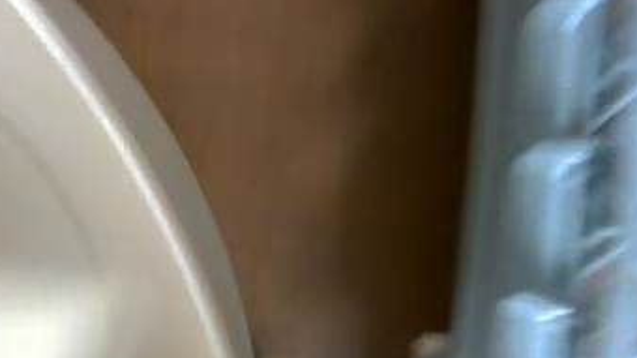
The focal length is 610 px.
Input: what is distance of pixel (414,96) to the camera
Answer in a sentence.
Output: The depth of pixel (414,96) is 225mm.
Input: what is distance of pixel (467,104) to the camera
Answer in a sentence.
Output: The depth of pixel (467,104) is 227mm.
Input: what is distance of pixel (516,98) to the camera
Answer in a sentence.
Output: The depth of pixel (516,98) is 174mm.
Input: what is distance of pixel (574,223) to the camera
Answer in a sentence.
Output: The depth of pixel (574,223) is 149mm.
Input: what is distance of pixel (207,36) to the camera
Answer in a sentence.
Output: The depth of pixel (207,36) is 215mm.
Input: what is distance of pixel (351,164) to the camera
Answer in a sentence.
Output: The depth of pixel (351,164) is 223mm.
